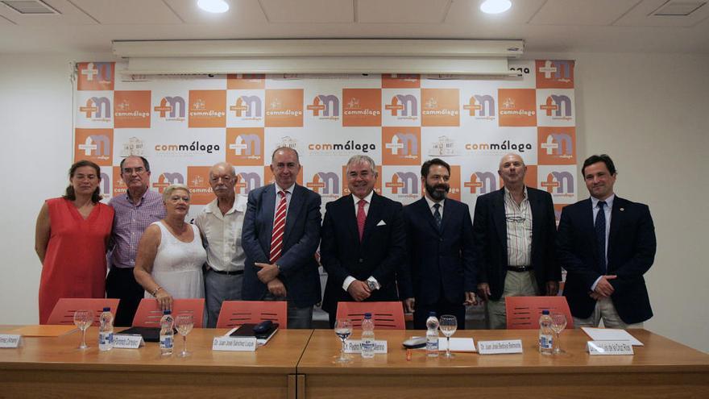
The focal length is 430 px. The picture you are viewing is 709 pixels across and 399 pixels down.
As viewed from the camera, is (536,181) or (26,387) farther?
(536,181)

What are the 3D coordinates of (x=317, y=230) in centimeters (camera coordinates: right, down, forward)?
(-27, 22, 309)

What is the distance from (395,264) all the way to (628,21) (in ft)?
8.85

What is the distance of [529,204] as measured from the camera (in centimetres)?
324

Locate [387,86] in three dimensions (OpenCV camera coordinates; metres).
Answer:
(0.30, -1.02, 3.91)

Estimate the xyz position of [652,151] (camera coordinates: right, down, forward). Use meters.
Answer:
(2.78, -0.44, 4.04)

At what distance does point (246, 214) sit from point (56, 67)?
8.85ft

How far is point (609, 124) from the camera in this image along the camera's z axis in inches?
159

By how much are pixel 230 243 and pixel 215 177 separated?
50 centimetres

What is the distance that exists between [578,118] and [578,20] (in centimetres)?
96

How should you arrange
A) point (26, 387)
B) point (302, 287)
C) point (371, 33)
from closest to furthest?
point (26, 387) → point (302, 287) → point (371, 33)

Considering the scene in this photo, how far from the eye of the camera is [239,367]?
1740 mm

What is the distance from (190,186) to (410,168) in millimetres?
2005

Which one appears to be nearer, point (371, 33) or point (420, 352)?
point (420, 352)

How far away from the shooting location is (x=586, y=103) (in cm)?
405

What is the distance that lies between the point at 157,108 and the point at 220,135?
0.64 meters

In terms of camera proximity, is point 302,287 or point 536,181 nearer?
point 302,287

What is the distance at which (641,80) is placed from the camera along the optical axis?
407cm

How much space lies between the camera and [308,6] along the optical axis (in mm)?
3227

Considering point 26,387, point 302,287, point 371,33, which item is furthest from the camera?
point 371,33

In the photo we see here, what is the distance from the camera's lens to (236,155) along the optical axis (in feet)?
12.9

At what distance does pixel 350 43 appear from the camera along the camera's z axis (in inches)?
149

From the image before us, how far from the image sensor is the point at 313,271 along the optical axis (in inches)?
122
